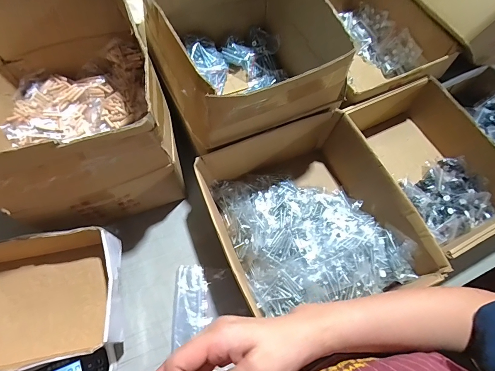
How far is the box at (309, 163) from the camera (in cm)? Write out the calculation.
Edge pixels: (229, 268), (410, 202)
True size: about 31.5 cm
Apparent size = sqrt((410 - 229)^2 + (268 - 202)^2) = 193 px
Focal length: about 320 px
Depth = focal length * true size / apparent size = 320 * 31.5 / 193 = 52.2 cm
